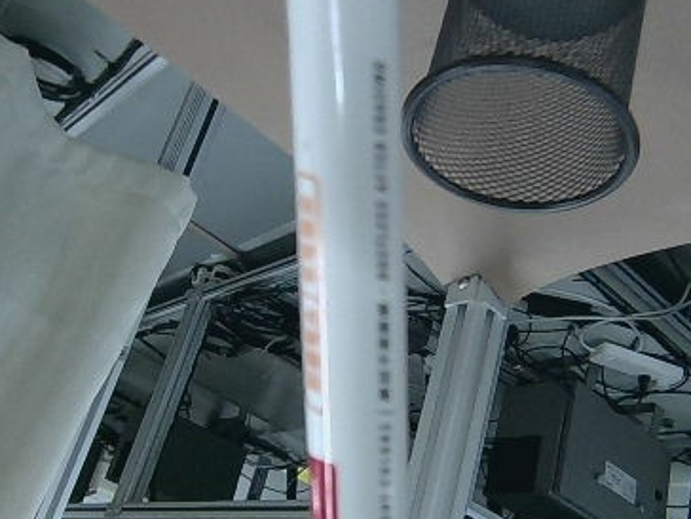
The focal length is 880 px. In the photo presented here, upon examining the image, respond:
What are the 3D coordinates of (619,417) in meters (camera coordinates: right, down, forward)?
(0.693, 0.400, 2.242)

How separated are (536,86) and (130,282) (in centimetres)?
78.8

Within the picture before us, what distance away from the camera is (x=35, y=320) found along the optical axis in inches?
39.75

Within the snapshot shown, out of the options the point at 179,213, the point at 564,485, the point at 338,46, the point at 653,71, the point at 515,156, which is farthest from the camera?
the point at 564,485

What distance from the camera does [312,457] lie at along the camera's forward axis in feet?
0.404

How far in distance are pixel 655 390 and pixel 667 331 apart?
28.4cm

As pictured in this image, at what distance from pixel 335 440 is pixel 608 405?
2.225 m

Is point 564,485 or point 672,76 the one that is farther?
point 564,485

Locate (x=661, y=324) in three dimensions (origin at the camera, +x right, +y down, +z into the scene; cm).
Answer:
(70.7, 14.6, 200.6)

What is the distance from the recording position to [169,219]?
1.091m

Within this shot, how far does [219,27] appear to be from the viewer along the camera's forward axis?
479 millimetres

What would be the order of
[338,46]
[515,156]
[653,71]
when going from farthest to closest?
[653,71], [515,156], [338,46]

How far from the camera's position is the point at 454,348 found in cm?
59.1

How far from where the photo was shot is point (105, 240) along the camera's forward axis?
106.3 centimetres

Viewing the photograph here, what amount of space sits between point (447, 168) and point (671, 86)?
12.9 cm

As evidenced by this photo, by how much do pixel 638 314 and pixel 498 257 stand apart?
148.3 cm

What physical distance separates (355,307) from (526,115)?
25.5 centimetres

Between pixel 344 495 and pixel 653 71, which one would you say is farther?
pixel 653 71

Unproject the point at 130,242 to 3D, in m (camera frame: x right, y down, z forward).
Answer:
(-0.261, -0.021, 1.062)

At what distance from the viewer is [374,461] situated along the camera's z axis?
0.118 m

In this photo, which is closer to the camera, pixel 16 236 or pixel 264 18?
pixel 264 18

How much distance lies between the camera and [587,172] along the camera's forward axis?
1.152 ft

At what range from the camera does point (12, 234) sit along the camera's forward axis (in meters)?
1.011
